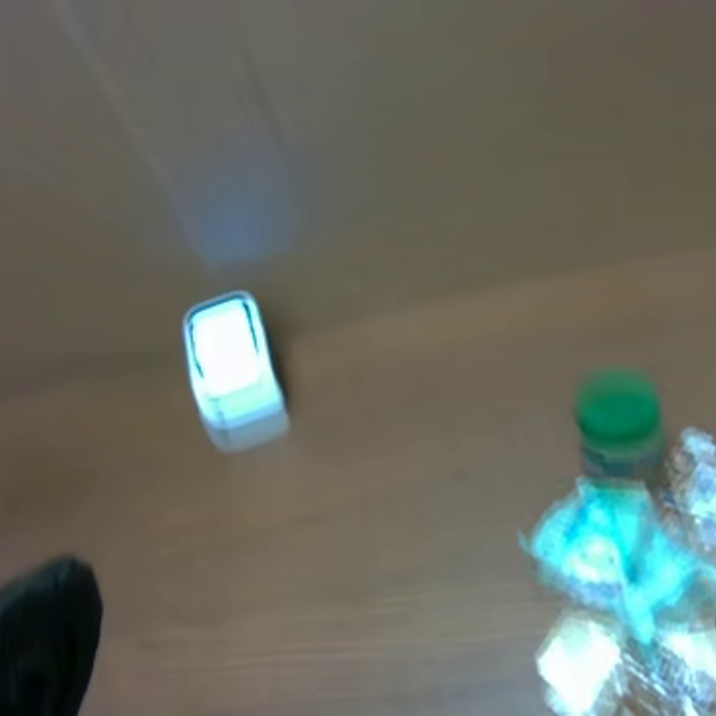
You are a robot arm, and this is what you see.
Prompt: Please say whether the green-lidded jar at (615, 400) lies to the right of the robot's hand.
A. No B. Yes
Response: B.

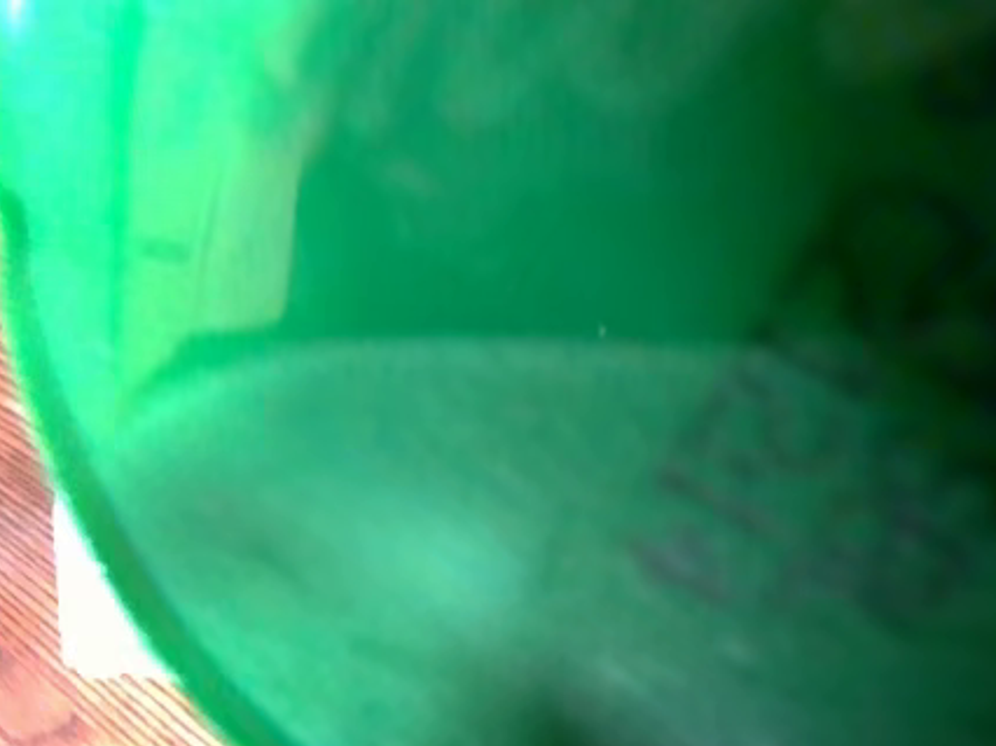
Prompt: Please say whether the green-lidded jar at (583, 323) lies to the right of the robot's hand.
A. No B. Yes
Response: B.

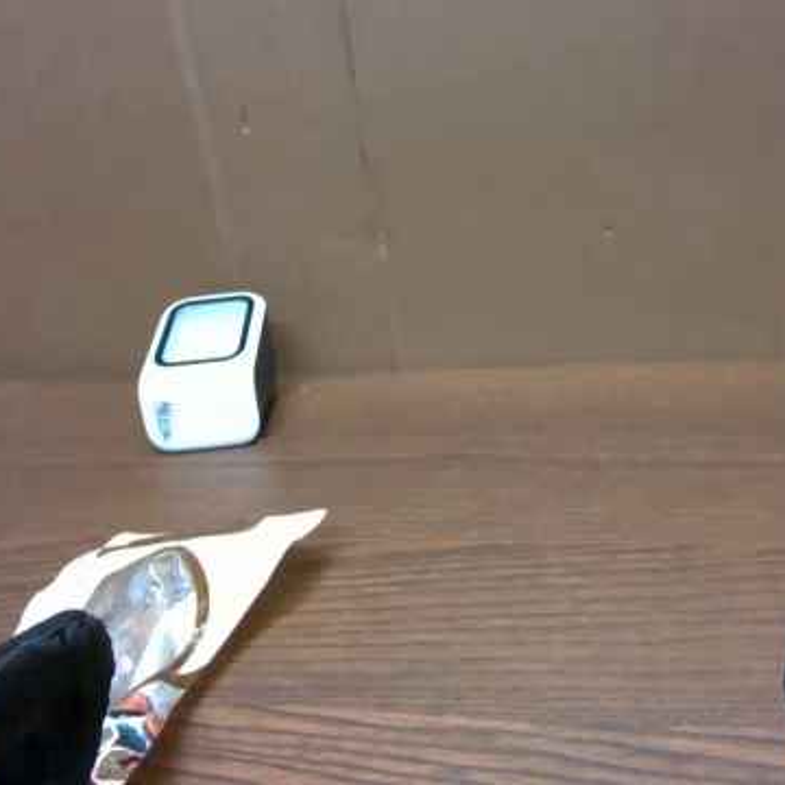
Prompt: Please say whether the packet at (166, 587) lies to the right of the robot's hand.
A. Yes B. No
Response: B.

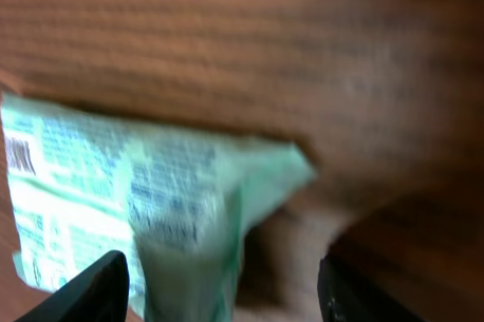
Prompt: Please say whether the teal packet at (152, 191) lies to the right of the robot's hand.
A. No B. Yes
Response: A.

